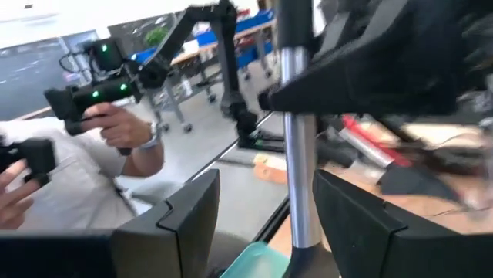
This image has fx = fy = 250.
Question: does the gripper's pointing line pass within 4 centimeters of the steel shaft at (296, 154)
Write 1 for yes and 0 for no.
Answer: 1

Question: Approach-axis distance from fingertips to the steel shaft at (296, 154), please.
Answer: about 2.3 centimeters

